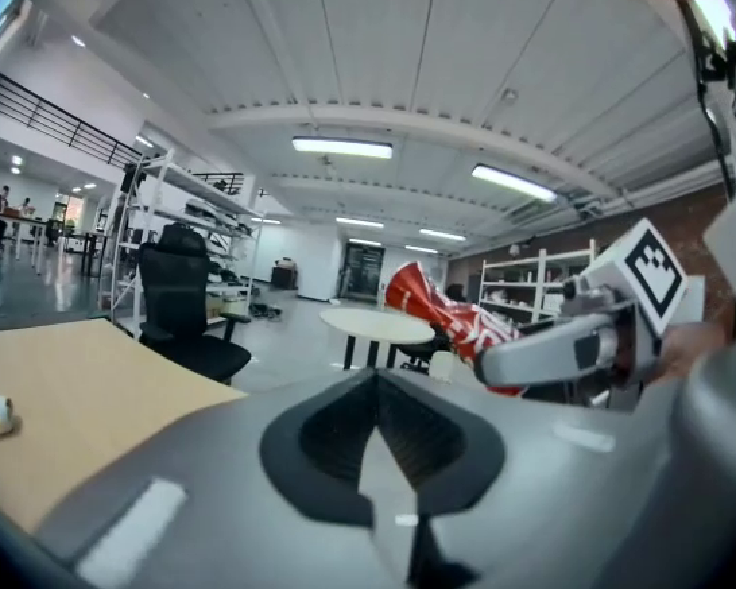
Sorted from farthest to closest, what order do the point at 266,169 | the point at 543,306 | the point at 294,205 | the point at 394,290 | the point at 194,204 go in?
the point at 294,205 > the point at 266,169 > the point at 543,306 > the point at 194,204 > the point at 394,290

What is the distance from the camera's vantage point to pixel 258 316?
343.0 cm

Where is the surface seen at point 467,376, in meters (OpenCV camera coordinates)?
(1.221, 1.045, 2.317)

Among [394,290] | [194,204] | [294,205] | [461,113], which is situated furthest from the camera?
[294,205]

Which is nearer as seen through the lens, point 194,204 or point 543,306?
point 194,204

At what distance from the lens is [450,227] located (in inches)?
176.17

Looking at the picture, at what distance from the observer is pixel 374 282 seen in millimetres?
5523

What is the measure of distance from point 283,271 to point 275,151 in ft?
10.849

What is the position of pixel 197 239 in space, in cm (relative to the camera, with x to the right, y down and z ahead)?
(-104.9, -31.3, 99.6)

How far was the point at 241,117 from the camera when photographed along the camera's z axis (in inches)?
60.58

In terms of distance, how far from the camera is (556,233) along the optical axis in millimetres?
2683

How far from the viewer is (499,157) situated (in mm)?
1834

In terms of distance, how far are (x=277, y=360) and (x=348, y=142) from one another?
2.442 m

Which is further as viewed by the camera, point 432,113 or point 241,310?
point 241,310

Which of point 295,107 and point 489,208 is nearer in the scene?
point 295,107

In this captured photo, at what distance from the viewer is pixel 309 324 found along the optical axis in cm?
373.5

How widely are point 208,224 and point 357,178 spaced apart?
2413 mm

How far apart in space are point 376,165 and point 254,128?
5.847ft

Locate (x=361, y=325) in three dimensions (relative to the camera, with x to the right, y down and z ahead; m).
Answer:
(-0.042, 0.219, 1.418)

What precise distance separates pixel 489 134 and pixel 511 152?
293mm

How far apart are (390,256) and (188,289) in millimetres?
4815

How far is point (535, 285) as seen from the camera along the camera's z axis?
2.583 meters

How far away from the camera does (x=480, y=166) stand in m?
1.664
